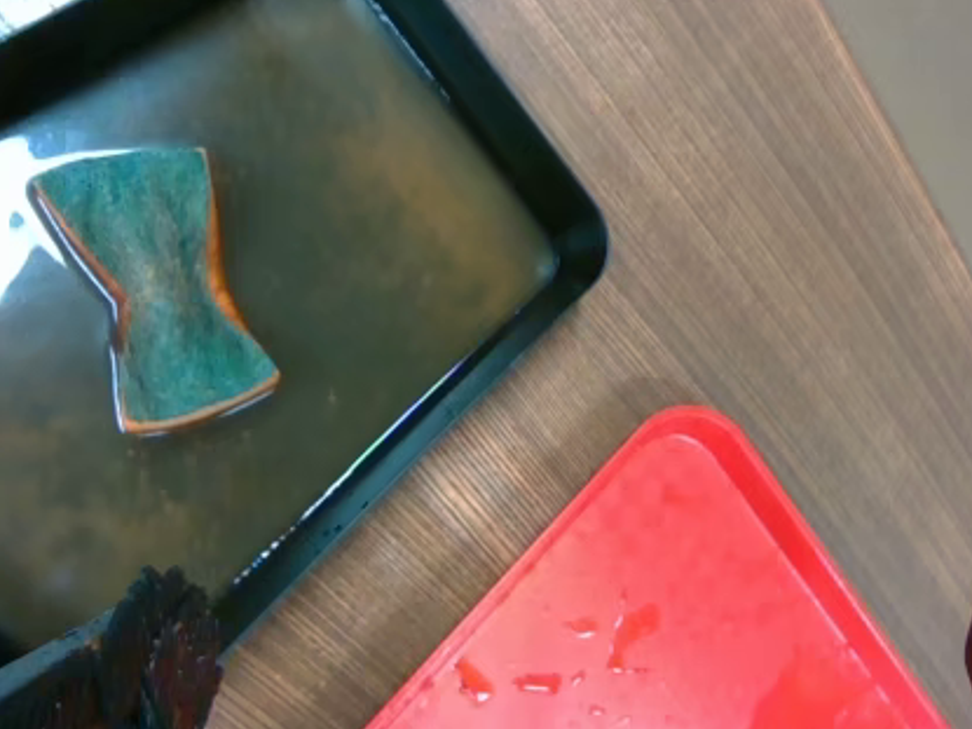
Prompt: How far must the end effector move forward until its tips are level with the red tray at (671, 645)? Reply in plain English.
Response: Approximately 205 millimeters.

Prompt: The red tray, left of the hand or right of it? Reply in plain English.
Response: Right, that's it.

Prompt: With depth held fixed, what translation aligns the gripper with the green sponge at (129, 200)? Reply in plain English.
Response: Shift 150 millimeters left and 9 millimeters up.

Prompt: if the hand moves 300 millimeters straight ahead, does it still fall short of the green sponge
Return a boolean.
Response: false

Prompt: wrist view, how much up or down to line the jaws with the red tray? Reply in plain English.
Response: Move 226 millimeters down.

